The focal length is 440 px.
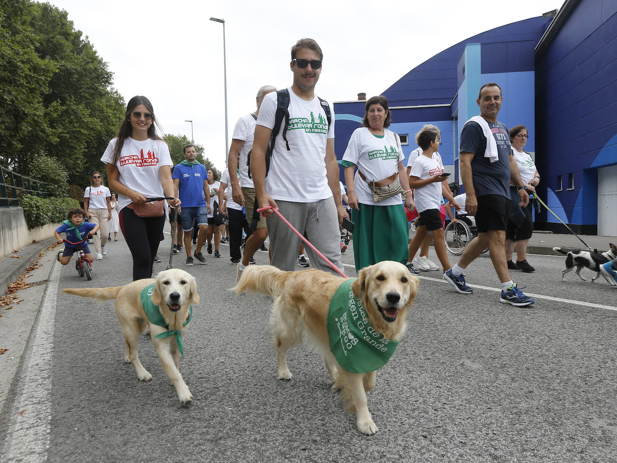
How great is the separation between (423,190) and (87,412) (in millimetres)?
5139

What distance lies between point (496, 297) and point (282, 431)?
143 inches

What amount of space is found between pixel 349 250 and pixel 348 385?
845 centimetres

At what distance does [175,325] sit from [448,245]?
8.85 metres

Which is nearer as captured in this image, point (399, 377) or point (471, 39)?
point (399, 377)

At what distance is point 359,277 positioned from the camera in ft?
7.75

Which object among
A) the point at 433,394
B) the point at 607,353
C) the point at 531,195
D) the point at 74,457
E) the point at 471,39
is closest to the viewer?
the point at 74,457

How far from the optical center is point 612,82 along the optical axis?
44.8ft

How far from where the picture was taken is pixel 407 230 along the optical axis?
485cm

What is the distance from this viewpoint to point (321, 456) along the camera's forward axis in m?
2.03

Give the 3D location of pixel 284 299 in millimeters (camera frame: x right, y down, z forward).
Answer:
(-150, 438, 2830)

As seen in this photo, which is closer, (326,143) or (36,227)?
(326,143)

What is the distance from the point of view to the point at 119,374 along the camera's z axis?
3.13 metres

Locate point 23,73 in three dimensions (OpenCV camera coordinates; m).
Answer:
(-10.67, -5.92, 16.89)

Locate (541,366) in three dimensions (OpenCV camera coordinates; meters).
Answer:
(1.60, 0.93, 2.98)

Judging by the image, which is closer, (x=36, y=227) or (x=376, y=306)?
(x=376, y=306)

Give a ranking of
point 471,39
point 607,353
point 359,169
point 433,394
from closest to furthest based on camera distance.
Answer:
point 433,394
point 607,353
point 359,169
point 471,39

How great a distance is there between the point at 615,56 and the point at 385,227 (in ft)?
43.6

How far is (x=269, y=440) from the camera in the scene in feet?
7.17

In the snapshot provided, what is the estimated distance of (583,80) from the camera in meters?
15.5

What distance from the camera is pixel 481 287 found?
5.70 metres

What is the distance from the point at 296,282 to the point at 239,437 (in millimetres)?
934

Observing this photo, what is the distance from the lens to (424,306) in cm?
479
